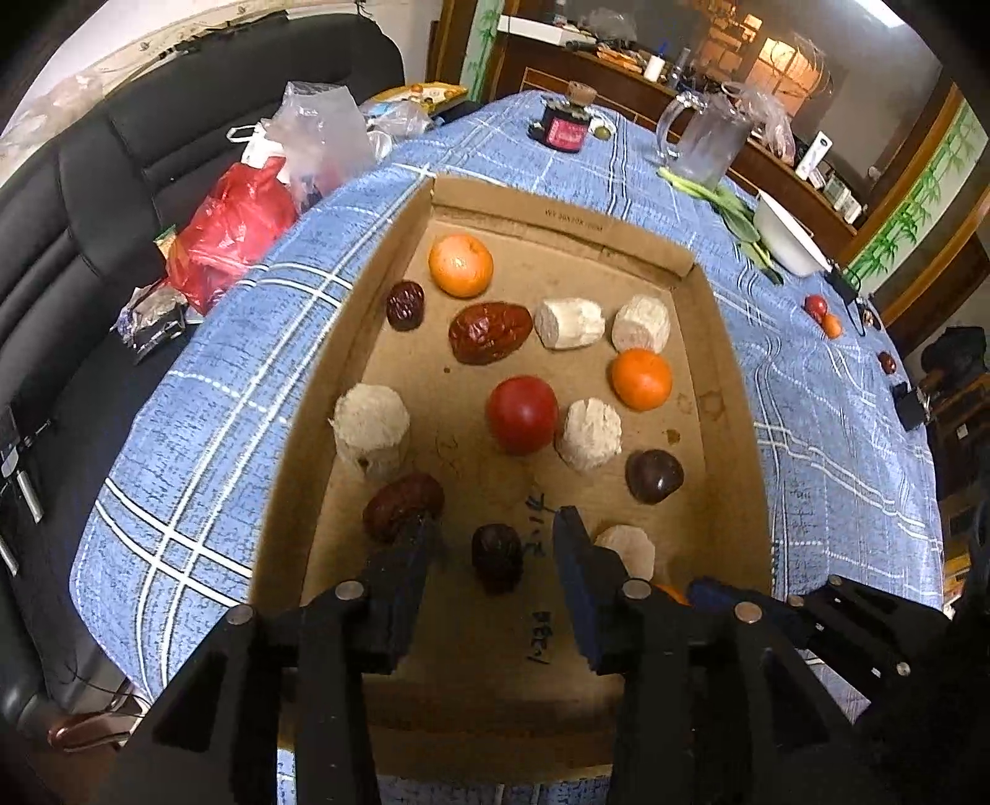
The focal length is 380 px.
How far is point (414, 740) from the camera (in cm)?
9.2
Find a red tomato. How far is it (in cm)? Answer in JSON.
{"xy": [520, 409], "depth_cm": 14.9}
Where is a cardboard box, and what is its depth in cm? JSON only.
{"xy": [489, 697], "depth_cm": 11.6}
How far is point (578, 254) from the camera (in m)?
0.255
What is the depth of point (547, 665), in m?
0.127
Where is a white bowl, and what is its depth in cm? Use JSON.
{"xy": [781, 233], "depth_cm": 33.7}
